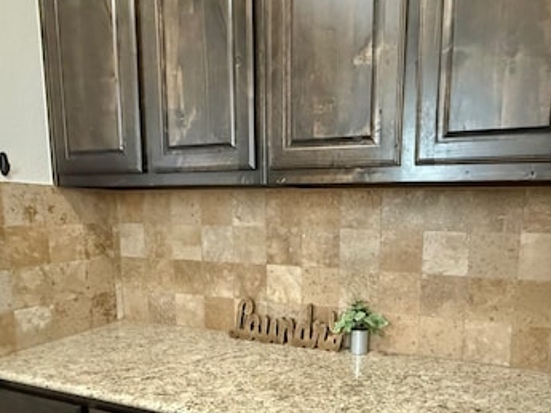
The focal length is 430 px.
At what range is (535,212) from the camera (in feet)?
4.39

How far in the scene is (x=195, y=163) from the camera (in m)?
1.51

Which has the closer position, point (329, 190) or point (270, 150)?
point (270, 150)

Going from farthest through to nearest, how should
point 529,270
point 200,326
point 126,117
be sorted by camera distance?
point 200,326 → point 126,117 → point 529,270

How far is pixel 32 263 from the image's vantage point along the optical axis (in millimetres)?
1718

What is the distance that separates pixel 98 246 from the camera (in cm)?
200

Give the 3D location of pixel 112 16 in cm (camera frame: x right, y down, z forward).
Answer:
(-53, -61, 163)

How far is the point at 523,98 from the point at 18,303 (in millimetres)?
1772

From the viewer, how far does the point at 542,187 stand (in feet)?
4.33

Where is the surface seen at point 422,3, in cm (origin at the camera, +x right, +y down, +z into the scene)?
(39, -51, 117)

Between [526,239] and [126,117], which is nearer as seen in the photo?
[526,239]

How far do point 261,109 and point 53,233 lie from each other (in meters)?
1.01

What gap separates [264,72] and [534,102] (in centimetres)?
76

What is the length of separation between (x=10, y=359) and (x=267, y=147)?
3.82 feet

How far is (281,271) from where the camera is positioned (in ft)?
5.75

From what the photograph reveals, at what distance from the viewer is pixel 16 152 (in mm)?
1701

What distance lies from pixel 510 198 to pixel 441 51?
1.81 feet

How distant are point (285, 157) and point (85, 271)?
3.64 ft

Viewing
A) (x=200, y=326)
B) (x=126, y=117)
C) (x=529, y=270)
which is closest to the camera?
(x=529, y=270)

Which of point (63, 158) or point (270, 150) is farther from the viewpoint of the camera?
point (63, 158)

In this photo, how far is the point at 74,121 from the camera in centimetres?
174

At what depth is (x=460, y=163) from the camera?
44.6 inches

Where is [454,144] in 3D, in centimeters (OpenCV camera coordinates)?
(48, -16, 114)
